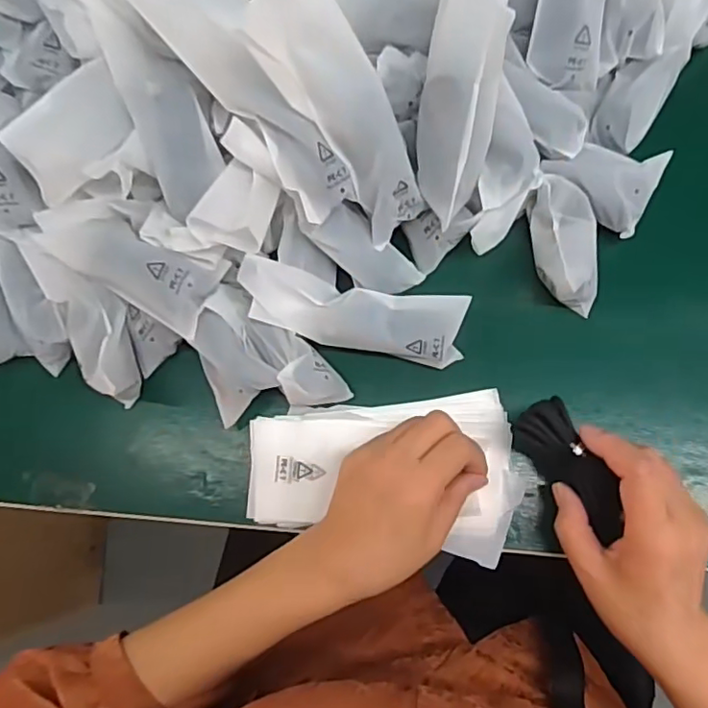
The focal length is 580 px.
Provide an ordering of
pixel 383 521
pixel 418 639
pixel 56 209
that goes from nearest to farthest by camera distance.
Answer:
pixel 383 521 < pixel 418 639 < pixel 56 209

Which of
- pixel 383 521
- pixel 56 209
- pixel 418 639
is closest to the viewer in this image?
pixel 383 521

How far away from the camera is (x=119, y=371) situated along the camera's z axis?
0.412 m

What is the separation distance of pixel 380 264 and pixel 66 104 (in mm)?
203

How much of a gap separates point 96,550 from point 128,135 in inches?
39.15

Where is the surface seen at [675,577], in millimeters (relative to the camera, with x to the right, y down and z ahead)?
(176, 122, 284)

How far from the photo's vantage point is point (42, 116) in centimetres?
38.0

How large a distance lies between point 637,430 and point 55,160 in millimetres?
401

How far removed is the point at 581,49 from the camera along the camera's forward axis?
0.391m

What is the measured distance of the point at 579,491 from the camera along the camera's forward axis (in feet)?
1.084

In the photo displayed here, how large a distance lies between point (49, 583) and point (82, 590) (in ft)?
0.295

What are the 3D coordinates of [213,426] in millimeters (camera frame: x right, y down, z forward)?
(-96, 56, 428)

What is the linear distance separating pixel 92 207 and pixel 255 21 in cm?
16.7

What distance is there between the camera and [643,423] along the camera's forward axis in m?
0.377

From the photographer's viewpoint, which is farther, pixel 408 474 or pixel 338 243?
pixel 338 243

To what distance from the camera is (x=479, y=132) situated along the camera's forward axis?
0.361 metres

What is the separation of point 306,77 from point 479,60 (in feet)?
0.308

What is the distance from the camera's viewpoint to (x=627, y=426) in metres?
0.378

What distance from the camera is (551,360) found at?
40.2 cm

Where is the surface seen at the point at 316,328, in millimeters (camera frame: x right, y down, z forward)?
(-21, -13, 401)

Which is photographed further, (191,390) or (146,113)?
(191,390)

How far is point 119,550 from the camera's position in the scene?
121.7 cm
